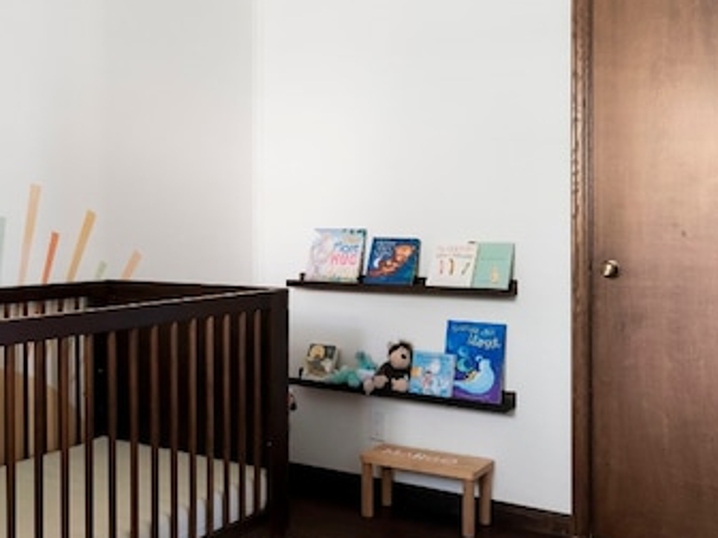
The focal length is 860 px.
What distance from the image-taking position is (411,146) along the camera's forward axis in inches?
131

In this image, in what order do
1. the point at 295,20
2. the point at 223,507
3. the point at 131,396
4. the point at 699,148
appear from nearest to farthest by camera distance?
the point at 131,396 < the point at 223,507 < the point at 699,148 < the point at 295,20

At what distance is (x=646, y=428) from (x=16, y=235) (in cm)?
210

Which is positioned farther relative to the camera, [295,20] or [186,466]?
[295,20]

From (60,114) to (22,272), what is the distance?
1.75 ft

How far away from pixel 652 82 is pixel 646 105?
0.25 feet

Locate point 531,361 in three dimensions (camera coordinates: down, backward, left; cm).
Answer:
(32, -313, -59)

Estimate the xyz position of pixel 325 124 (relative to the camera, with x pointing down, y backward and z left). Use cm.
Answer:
(-59, -353, 14)

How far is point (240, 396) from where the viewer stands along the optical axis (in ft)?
7.75

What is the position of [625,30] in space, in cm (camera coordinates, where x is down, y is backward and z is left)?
(-78, -293, -86)

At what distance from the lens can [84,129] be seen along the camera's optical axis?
9.16ft

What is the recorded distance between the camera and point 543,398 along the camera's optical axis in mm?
3107

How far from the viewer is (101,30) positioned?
2846mm

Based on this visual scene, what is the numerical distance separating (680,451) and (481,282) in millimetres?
820

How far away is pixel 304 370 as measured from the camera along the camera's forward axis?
11.4ft

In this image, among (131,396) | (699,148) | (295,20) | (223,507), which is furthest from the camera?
(295,20)

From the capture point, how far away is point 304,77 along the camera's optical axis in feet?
11.7

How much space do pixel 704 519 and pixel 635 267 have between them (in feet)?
2.65

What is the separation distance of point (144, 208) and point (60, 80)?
1.91ft

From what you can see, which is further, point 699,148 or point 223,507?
point 699,148

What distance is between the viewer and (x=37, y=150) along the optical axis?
103 inches

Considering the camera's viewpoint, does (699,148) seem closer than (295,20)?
Yes

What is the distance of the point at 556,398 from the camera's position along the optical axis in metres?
3.08
